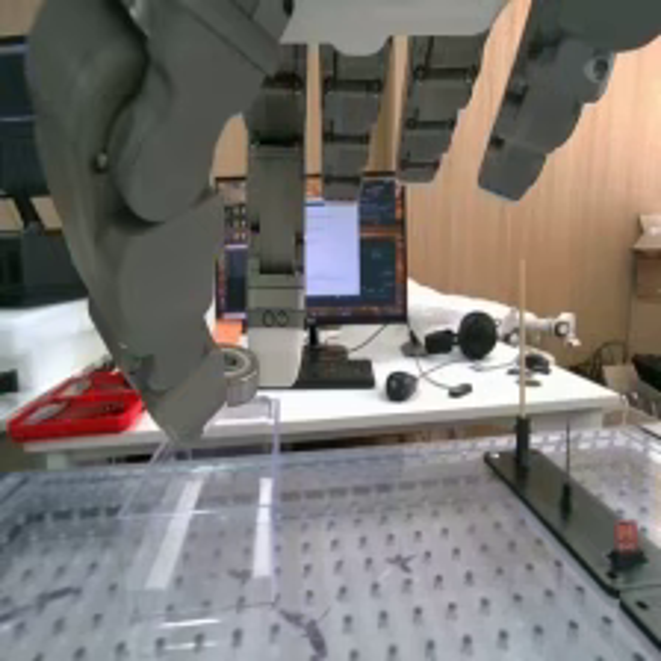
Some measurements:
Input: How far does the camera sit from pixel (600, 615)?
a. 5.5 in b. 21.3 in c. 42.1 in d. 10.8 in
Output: d. 10.8 in
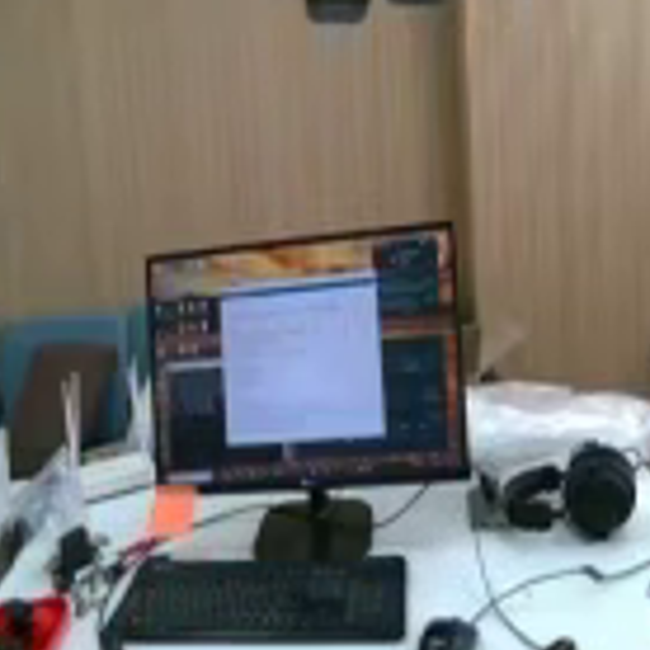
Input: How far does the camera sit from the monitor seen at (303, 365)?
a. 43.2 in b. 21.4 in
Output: a. 43.2 in
